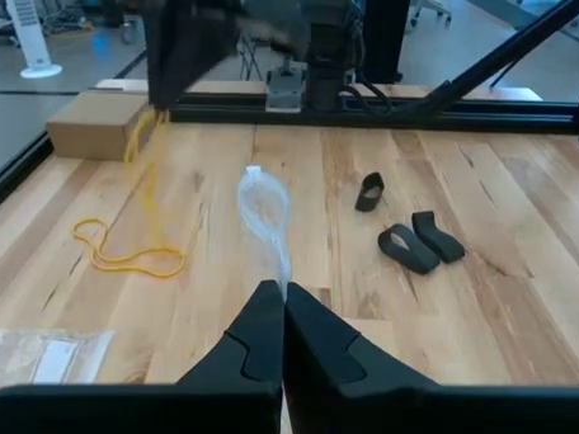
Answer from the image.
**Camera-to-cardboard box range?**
19.8 inches

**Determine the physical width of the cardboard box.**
4.2 inches

